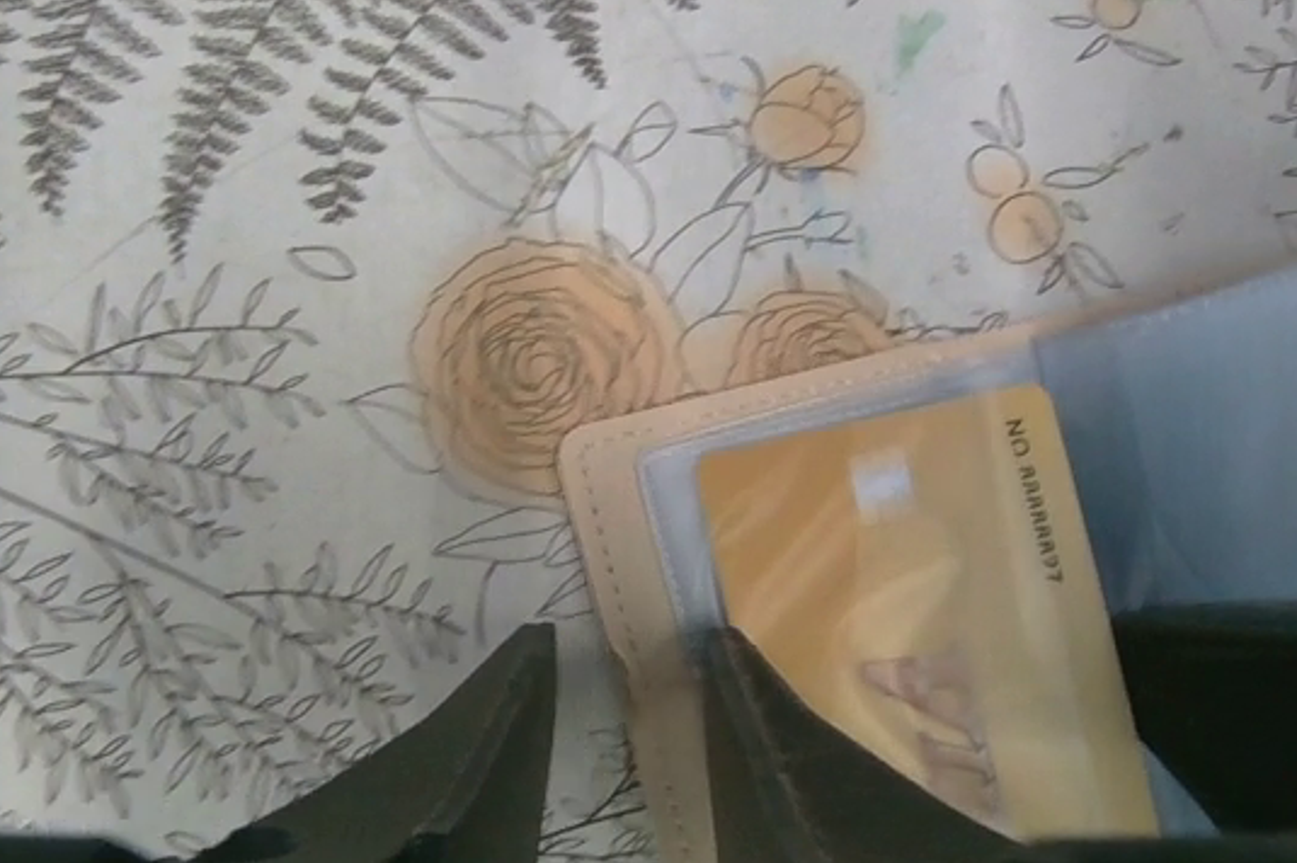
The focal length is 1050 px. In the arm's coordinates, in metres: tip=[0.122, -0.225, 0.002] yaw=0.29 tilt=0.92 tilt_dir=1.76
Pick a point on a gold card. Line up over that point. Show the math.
Gold card: pixel (895, 527)
Going straight down, the gripper lands at: (629, 648)
Gap right in the picture: about 0.041 m
Gap up in the picture: about 0.017 m
Picture right, in the arm's axes = (cos(yaw), sin(yaw)) = (cos(0.29), sin(0.29)) = (0.958, 0.286)
Picture up, in the arm's axes = (-sin(yaw), cos(yaw)) = (-0.286, 0.958)
Move = gap right * picture right + gap up * picture up = 0.041 * (0.958, 0.286) + 0.017 * (-0.286, 0.958) = (0.034, 0.028) m
New position = tip + move = (0.122, -0.225) + (0.034, 0.028) = (0.156, -0.197) m
Length of the move = sqrt(0.034^2 + 0.028^2) = 0.044 m
Already lined up (within 0.02 m)? 0.044 >= 0.02, so no
